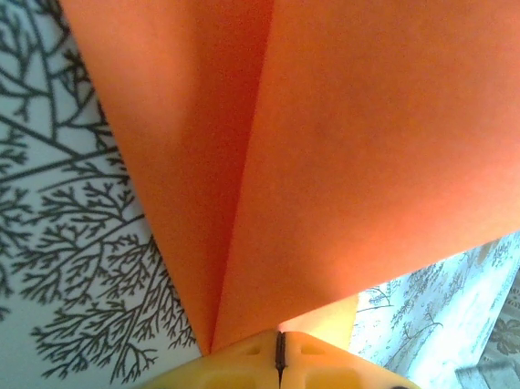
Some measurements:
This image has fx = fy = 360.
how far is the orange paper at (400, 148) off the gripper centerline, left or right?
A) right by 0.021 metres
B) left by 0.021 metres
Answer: A)
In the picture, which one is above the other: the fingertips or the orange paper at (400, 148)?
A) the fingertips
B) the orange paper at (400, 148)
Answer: B)
